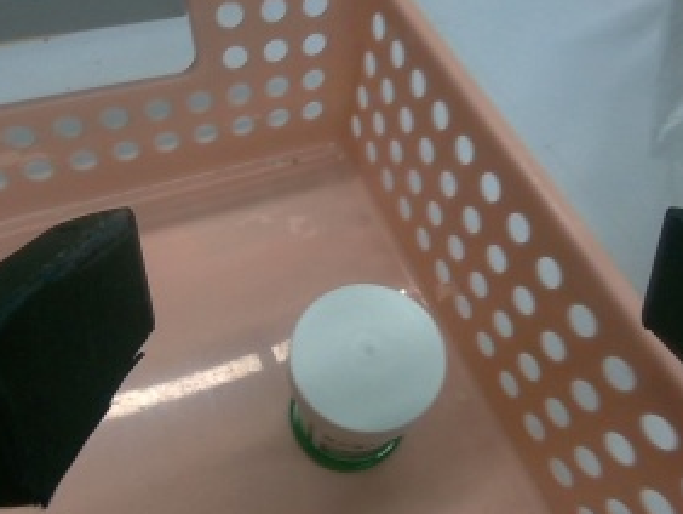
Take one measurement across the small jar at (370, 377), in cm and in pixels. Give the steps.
Physical span: about 3.8 cm
Edge pixels: (291, 377), (444, 377)
Span in the image = 444 - 291 = 153 px
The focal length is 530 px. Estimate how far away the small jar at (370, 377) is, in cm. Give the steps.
Distance from the camera = focal length * physical span / span in the image = 530 * 3.8 / 153 = 13.2 cm
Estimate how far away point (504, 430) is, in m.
0.181
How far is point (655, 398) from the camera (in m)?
0.119
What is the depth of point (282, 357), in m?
0.186
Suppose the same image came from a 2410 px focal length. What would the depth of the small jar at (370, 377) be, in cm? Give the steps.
Distance from the camera = focal length * physical span / span in the image = 2410 * 3.8 / 153 = 59.9 cm
